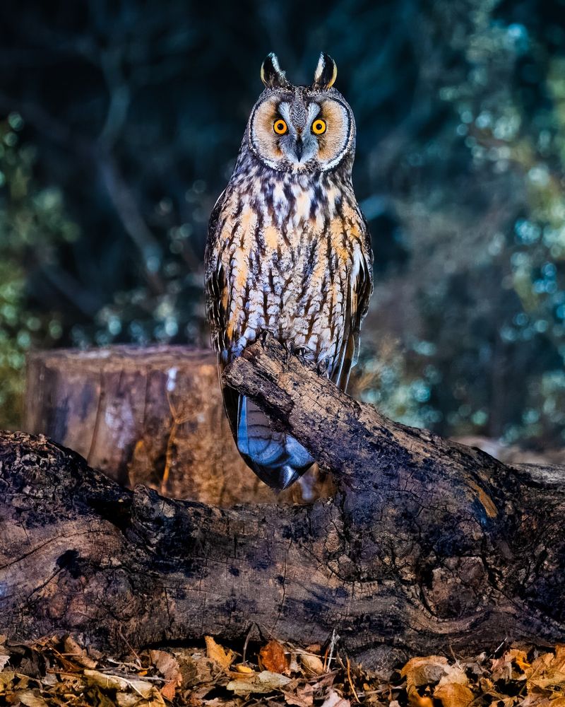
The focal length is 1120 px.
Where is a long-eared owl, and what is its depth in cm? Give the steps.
Pixel: (290, 251)
Edges: (269, 484), (322, 53)
Apparent size = sqrt((322 - 269)^2 + (484 - 53)^2) = 434 px
Physical size: about 36.0 cm
Distance from the camera = focal length * physical size / apparent size = 1120 * 36.0 / 434 = 92.9 cm
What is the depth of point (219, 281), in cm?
95.2
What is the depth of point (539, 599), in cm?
79.8
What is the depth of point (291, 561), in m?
0.803
